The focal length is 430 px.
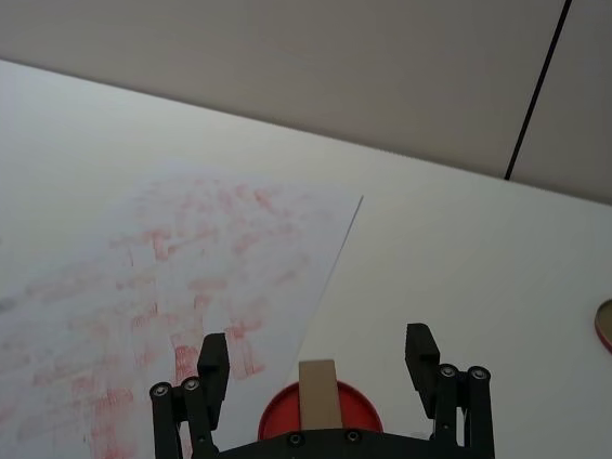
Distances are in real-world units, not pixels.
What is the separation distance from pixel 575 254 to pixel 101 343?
35.6 cm

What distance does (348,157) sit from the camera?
45.1 cm

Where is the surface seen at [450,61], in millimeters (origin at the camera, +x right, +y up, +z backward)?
(130, 152, -385)

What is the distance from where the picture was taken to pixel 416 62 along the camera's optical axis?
39.9 cm

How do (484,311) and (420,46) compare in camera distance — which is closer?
(484,311)

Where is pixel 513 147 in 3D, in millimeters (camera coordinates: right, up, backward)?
(197, 78, -403)

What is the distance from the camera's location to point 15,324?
278 mm

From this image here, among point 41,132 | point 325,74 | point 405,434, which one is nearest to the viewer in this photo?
point 405,434

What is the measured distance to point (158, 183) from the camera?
0.409 meters

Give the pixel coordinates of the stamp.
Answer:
[320,395]

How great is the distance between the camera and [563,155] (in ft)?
1.269

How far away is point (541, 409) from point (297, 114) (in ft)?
1.226

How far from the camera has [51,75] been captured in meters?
0.630

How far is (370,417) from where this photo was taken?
226 millimetres

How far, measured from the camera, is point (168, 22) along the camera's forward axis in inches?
19.63

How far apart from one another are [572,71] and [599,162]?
0.286ft

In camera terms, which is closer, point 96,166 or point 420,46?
point 420,46

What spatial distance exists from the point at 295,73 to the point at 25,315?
339 millimetres
